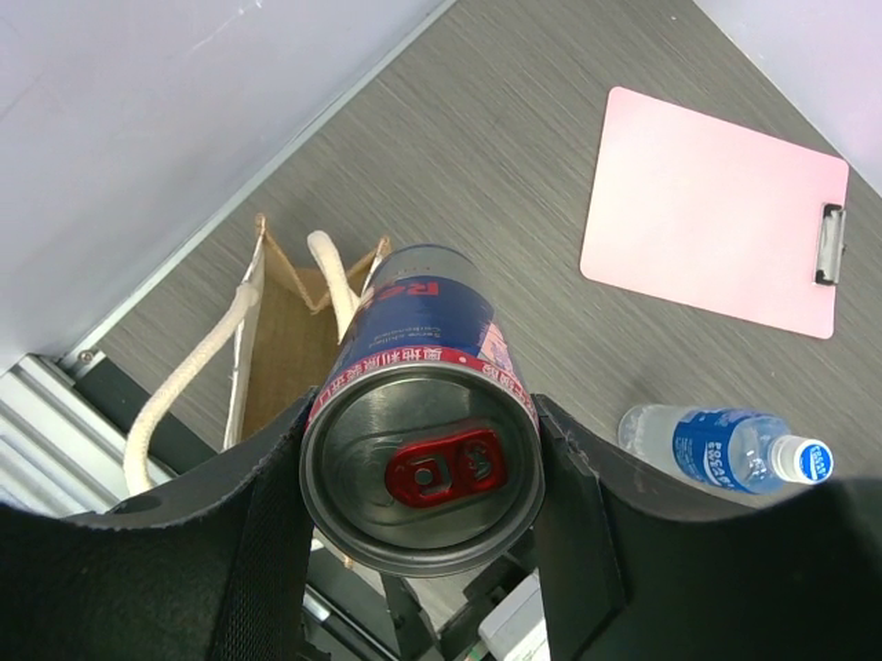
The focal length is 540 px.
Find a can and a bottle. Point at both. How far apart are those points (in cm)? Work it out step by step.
Can: at (423, 482), depth: about 11.0 cm
Bottle: at (726, 448), depth: about 39.5 cm
Gap across the image: about 22.0 cm
Depth gap = 39.5 - 11.0 = 28.5 cm
Total distance = sqrt(gap across the image^2 + depth gap^2) = sqrt(22.0^2 + 28.5^2) = 36.0 cm
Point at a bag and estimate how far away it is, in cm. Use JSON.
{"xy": [290, 316], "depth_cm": 49.5}
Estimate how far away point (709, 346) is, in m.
0.577
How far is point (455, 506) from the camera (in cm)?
11.4
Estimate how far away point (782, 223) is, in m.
0.607
